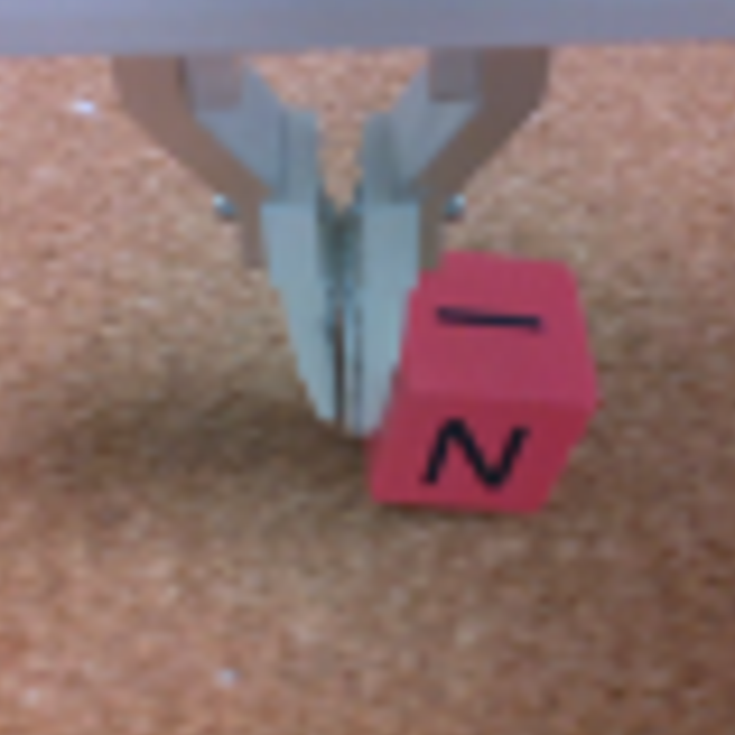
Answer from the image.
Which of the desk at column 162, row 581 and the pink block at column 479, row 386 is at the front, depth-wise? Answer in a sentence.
Measured from the camera, the closer of the desk at column 162, row 581 and the pink block at column 479, row 386 is the desk.
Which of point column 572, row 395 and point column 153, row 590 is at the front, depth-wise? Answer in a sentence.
Measured from the camera, the closer of point column 572, row 395 and point column 153, row 590 is point column 153, row 590.
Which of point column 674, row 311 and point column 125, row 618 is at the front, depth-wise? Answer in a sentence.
Measured from the camera, the closer of point column 674, row 311 and point column 125, row 618 is point column 125, row 618.
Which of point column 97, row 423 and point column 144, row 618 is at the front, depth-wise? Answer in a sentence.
Measured from the camera, the closer of point column 97, row 423 and point column 144, row 618 is point column 144, row 618.
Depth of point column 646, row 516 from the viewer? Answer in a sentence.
Along the camera's viewing axis, point column 646, row 516 is 190 millimetres out.
